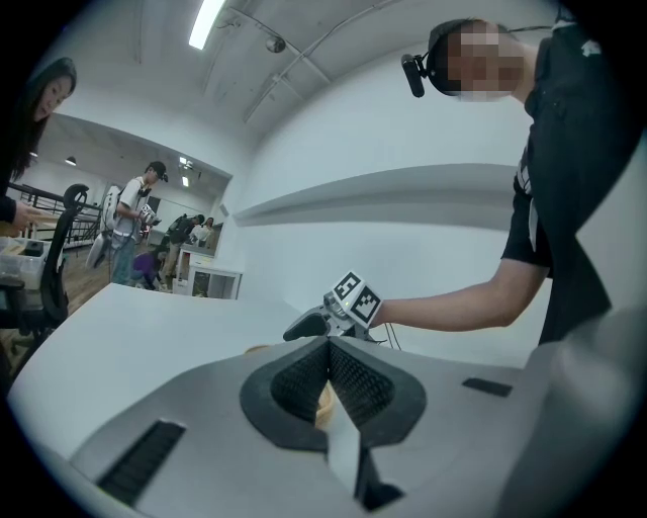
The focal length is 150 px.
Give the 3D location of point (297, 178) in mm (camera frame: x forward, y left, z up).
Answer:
(973, 179, 552)

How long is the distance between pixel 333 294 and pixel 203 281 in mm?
3186

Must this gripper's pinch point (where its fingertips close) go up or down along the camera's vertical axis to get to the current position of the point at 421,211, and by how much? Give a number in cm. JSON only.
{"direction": "up", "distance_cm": 24.9}

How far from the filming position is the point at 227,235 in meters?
2.258

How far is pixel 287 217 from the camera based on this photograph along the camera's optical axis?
1.252 meters

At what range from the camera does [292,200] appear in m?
1.104

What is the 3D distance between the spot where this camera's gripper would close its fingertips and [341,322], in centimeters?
16.9

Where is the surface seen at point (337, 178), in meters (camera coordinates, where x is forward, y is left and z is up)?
(0.698, -0.066, 0.393)

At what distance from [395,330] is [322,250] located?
0.569 meters

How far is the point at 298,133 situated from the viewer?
4.034ft

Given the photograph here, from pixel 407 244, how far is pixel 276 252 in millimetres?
1003

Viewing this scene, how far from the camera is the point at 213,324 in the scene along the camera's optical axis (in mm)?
495

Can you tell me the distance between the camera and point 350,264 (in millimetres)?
752

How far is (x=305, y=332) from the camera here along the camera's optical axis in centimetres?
31.7

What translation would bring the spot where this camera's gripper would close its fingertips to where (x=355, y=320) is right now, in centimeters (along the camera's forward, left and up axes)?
(13.9, -4.6, -5.3)

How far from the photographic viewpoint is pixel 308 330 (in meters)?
0.318

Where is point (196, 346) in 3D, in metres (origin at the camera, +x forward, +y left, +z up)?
(0.340, 0.380, -0.264)

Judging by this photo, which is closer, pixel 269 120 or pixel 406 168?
pixel 406 168

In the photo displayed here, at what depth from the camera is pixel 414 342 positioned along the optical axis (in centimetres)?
48.5

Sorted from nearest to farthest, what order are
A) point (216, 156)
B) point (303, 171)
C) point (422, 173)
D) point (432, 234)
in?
point (422, 173) < point (432, 234) < point (303, 171) < point (216, 156)

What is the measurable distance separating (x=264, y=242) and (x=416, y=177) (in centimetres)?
136.2

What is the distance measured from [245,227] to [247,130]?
1980 mm

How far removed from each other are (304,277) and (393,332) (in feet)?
1.969

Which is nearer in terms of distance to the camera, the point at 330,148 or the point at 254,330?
the point at 254,330

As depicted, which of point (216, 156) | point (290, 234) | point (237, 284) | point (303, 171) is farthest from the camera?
point (216, 156)

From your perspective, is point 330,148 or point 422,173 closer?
point 422,173

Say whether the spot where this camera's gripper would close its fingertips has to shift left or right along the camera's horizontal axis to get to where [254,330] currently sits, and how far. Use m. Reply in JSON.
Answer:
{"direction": "left", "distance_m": 0.293}
